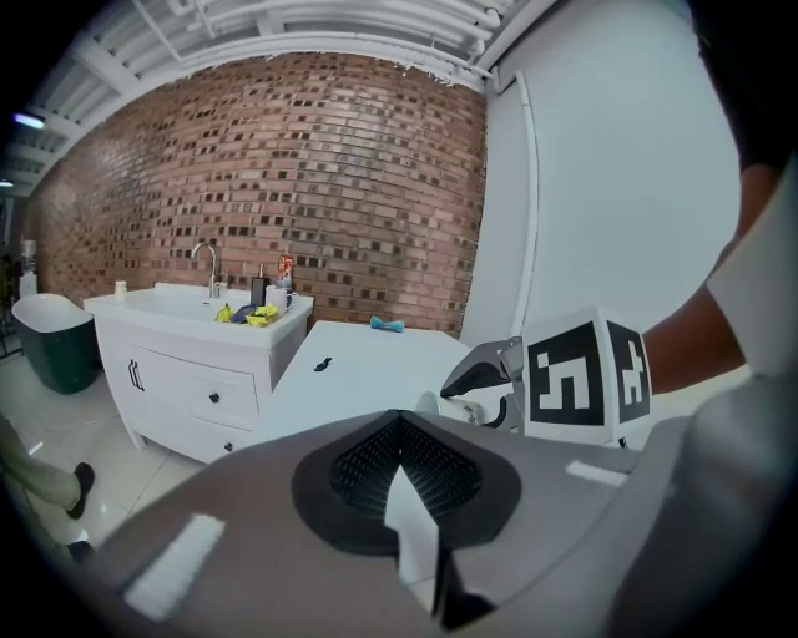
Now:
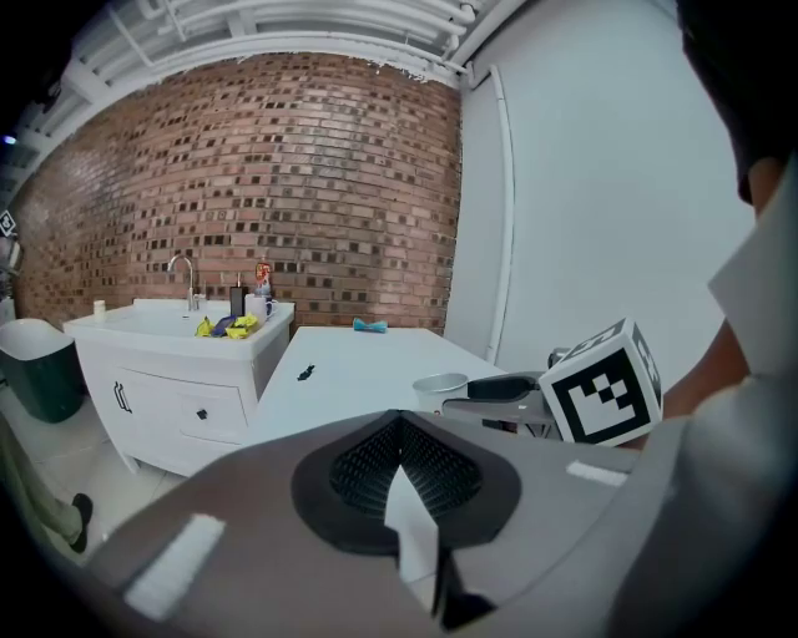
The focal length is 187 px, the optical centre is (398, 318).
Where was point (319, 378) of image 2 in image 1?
[335, 371]
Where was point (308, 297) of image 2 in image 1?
[327, 292]
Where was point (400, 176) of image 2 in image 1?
[425, 178]
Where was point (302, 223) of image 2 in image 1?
[326, 220]
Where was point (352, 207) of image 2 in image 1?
[375, 206]
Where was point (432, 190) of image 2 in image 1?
[455, 193]
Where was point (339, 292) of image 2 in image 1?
[358, 289]
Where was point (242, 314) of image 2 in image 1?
[262, 304]
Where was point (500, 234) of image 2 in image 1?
[523, 241]
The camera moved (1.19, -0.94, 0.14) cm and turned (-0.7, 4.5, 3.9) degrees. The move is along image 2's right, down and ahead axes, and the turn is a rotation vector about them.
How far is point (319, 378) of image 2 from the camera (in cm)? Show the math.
In image 1: (335, 371)
Lens distortion: small
With the camera's turn undone = (335, 371) rotated by (0.7, -4.5, -3.9) degrees = (322, 375)
Disparity in x = 322 - 319 = 3 px, too small to triangulate
Estimated depth ≈ 37.7 cm
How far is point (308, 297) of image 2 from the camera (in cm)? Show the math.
In image 1: (327, 292)
Lens distortion: small
With the camera's turn undone = (327, 292) rotated by (0.7, -4.5, -3.9) degrees = (308, 294)
Disparity in y = 294 - 297 = -3 px, too small to triangulate
Estimated depth ≈ 84.9 cm
